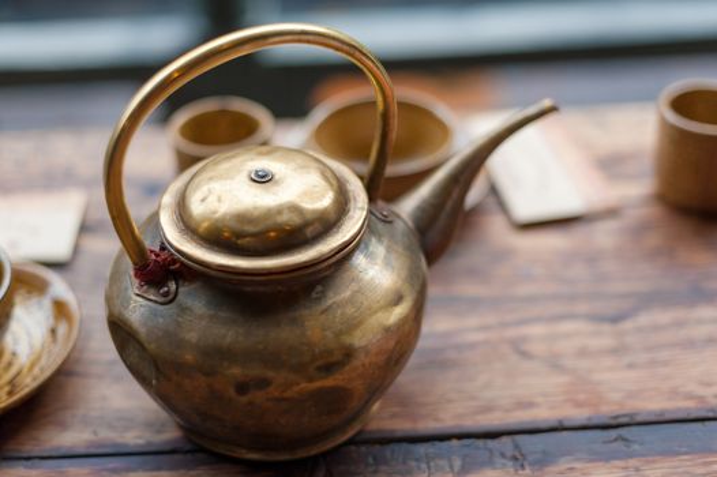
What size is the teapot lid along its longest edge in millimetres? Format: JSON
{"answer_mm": 92}

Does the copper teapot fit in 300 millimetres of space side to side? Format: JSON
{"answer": true}

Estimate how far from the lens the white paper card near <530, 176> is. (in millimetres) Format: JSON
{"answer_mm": 844}

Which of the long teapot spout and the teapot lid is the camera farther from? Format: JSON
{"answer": "long teapot spout"}

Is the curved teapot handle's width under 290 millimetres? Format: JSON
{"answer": true}

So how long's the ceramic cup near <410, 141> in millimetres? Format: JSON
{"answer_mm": 95}

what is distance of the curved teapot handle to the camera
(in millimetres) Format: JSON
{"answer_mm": 577}

